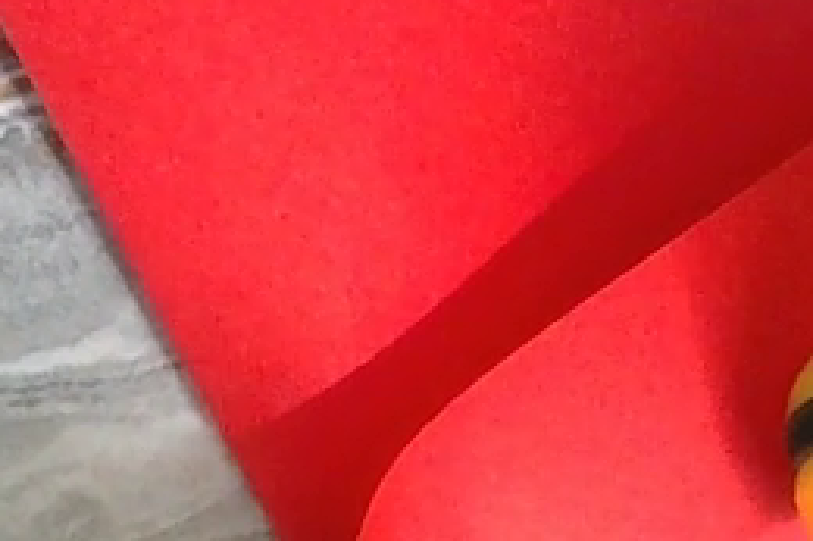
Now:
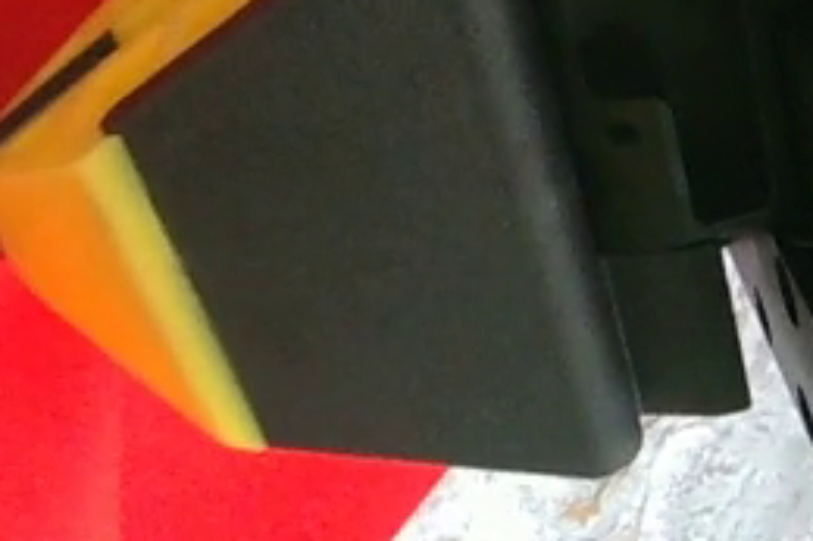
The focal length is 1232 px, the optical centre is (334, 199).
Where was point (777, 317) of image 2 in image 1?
out of view
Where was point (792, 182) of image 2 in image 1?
out of view
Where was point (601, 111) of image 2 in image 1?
out of view
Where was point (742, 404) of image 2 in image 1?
out of view
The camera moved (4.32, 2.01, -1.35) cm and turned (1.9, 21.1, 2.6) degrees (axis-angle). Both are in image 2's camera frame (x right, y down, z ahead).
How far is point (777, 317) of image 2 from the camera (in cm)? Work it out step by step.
Same point in image 1: out of view, so can't triangulate
Estimated depth ~ 11.7 cm
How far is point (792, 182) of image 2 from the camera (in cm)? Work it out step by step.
Same point in image 1: out of view, so can't triangulate
Estimated depth ~ 10.3 cm
